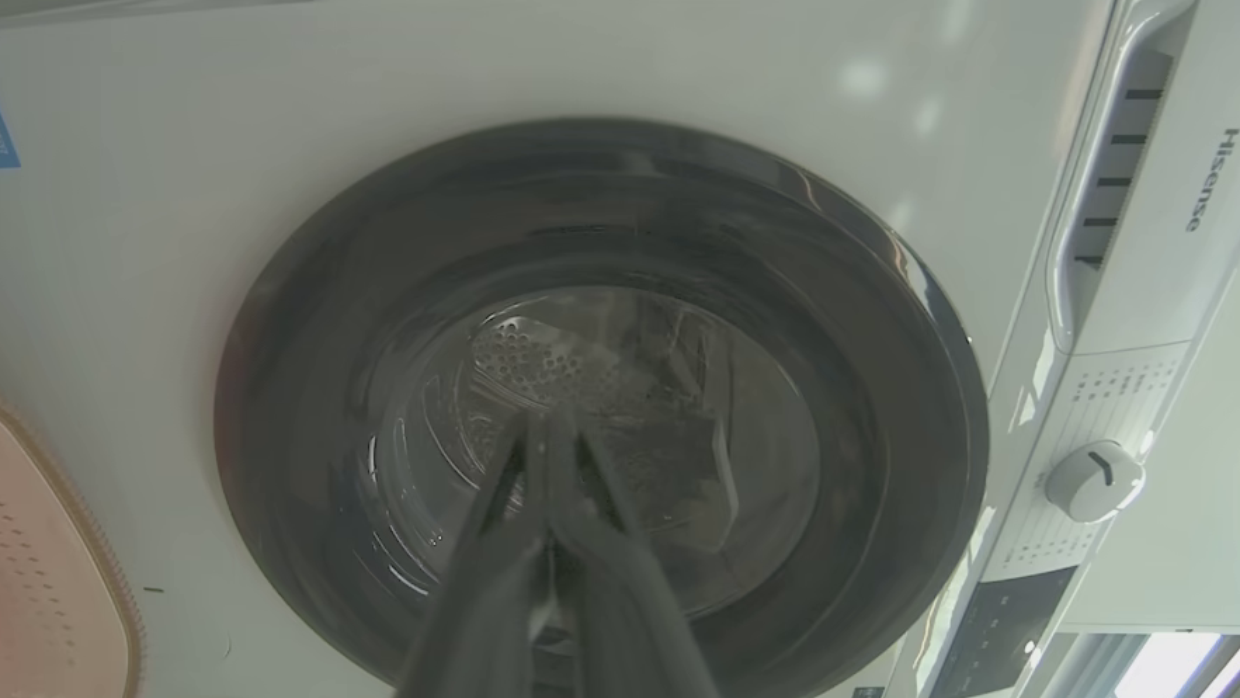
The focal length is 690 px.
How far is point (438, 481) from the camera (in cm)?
50.5
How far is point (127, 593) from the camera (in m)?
0.48
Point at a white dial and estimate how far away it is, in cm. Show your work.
Location: (1090, 481)
Edges: (1064, 511), (1125, 450)
Span in pixels = √((1125 - 1064)² + (511 - 450)²) = 86 px
Actual span ≈ 5.5 cm
Depth = focal length · actual span / span in pixels = 690 · 5.5 / 86 = 44.1 cm
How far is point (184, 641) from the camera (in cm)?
63.1
